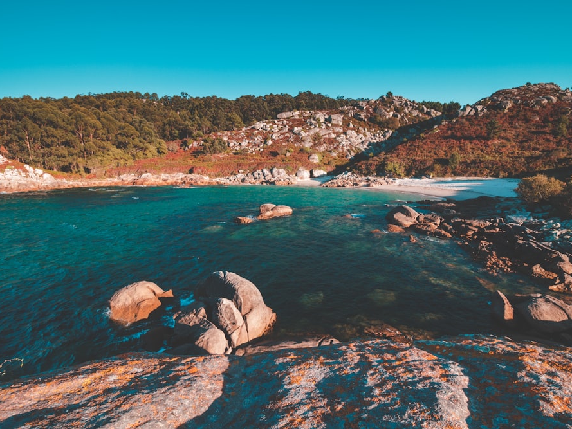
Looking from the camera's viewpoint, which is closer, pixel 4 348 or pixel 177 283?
pixel 4 348

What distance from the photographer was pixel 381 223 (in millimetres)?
27453

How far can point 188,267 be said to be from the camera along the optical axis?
55.8 ft

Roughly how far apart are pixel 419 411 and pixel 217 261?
15.8 metres

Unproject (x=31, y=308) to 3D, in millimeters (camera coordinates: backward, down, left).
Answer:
(-12509, 4747, 12808)

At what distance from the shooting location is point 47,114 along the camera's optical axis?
235 feet

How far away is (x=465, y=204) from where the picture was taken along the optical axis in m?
32.6

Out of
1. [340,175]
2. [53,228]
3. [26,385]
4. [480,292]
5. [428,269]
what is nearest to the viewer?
[26,385]

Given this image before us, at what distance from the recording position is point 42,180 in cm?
5873

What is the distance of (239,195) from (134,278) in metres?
35.5

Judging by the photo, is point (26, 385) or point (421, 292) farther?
point (421, 292)

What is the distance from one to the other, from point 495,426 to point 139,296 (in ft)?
45.2

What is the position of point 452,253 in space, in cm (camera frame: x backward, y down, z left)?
(-1853, 309, -1330)

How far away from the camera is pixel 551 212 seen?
2118cm

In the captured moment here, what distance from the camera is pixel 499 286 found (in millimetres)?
13572

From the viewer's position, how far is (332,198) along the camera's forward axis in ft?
151

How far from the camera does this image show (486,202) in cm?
3141

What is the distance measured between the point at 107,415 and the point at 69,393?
1.35 metres

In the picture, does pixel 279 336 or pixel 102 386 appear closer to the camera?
pixel 102 386

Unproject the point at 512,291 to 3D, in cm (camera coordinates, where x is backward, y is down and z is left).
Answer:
(-1304, 438, -1283)

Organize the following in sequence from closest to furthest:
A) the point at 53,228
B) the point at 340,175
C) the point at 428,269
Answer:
the point at 428,269 < the point at 53,228 < the point at 340,175

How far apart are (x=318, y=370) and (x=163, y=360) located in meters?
3.99

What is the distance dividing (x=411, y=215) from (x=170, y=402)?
90.5ft
